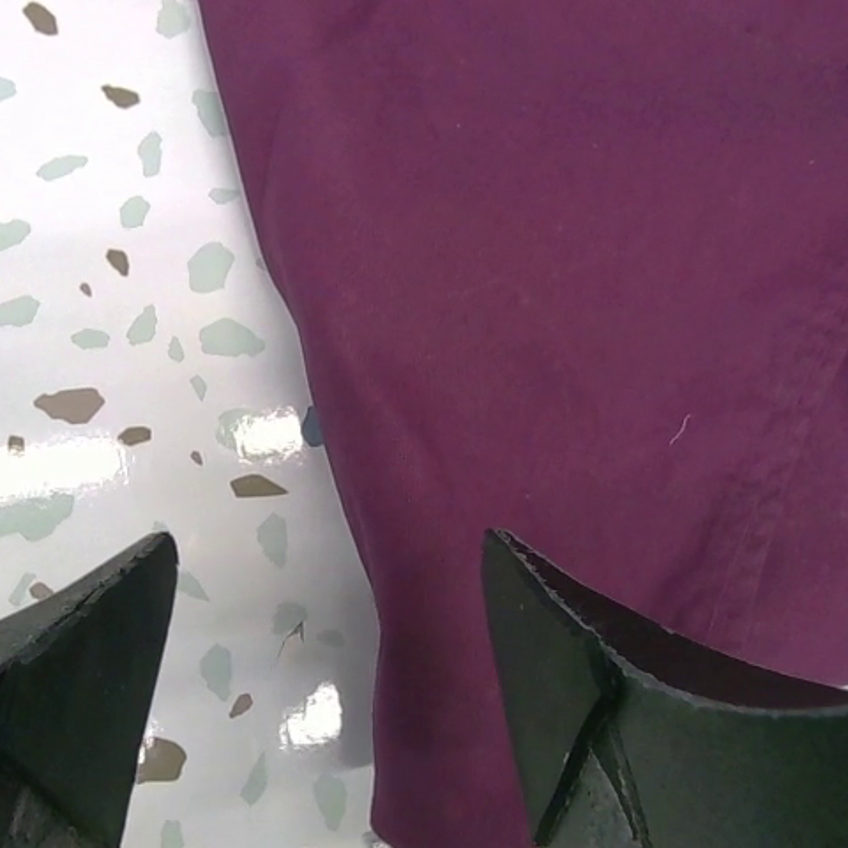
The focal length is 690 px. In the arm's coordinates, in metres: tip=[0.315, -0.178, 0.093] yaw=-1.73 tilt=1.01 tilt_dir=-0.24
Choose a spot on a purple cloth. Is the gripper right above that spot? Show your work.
Purple cloth: at (594, 246)
Going straight down, the gripper lands at: (305, 542)
Offset right in the image ≈ 0.082 m
Offset up in the image ≈ 0.088 m
Image right, in the arm's axes = (cos(yaw), sin(yaw)) = (cos(-1.73), sin(-1.73)) = (-0.159, -0.987)
Image up, in the arm's axes = (-sin(yaw), cos(yaw)) = (0.987, -0.159)
Move = offset right × image right + offset up × image up = 0.082 × (-0.159, -0.987) + 0.088 × (0.987, -0.159) = (0.074, -0.095) m
Target = tip + move = (0.315, -0.178) + (0.074, -0.095) = (0.389, -0.273) m
Length of the move = √(0.074² + (-0.095)²) = 0.120 m
Lined up (within 0.02 m)? 0.120 ≥ 0.02, so no
